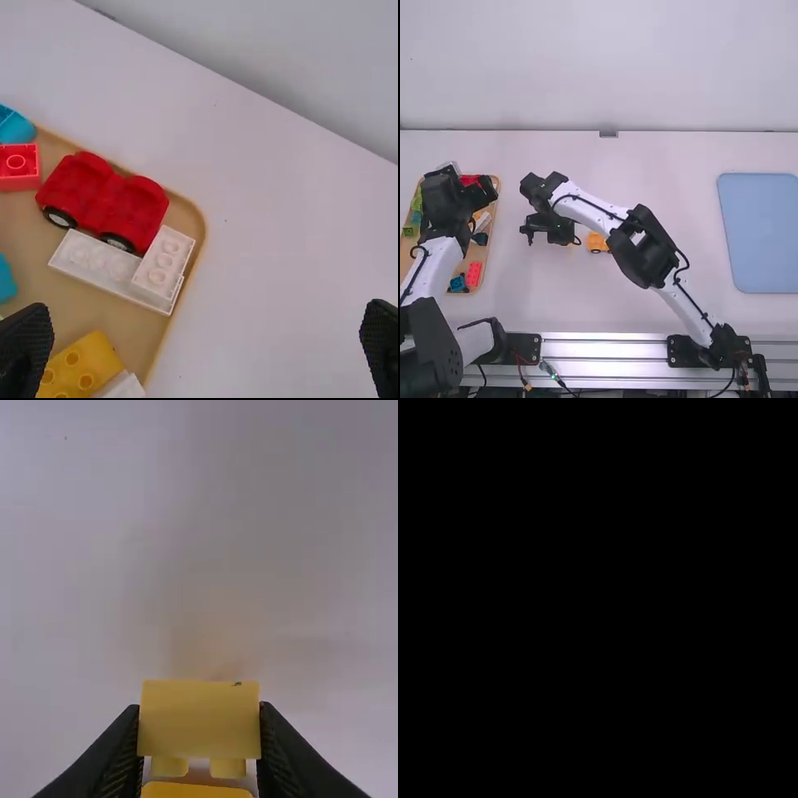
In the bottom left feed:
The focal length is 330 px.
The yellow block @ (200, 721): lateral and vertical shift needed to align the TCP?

right by 0.000 meters; up by 0.007 meters

